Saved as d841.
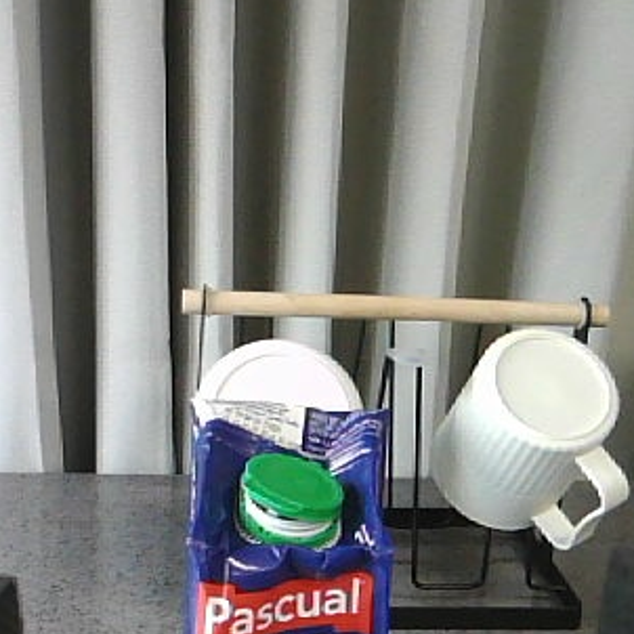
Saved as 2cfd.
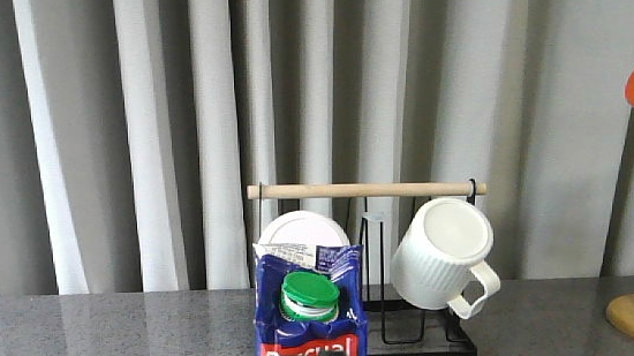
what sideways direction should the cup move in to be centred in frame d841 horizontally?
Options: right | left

left

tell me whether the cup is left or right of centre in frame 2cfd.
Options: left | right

right

